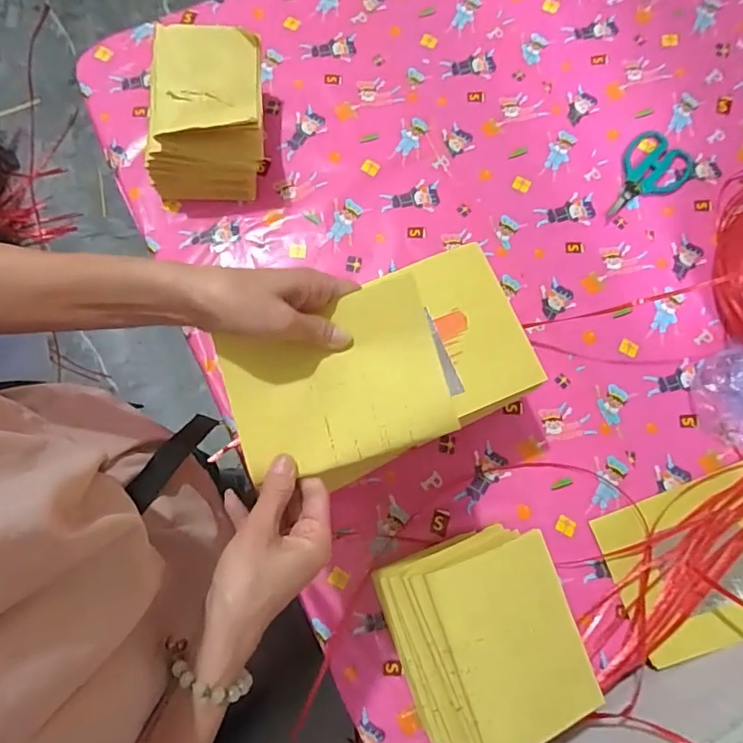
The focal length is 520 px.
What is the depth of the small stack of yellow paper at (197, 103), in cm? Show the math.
Edges: (203, 25), (201, 200)
Actual size parallel to the image plane ≈ 21.2 cm
Size in pixels = √((203 − 201)² + (200 − 25)²) = 175 px
Depth = focal length × actual size / size in pixels = 520 × 21.2 / 175 = 63.0 cm
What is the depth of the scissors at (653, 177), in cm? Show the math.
Edges: (606, 212), (694, 174)
Actual size parallel to the image plane ≈ 12.5 cm
Size in pixels = √((694 − 606)² + (212 − 174)²) = 96 px
Depth = focal length × actual size / size in pixels = 520 × 12.5 / 96 = 67.7 cm
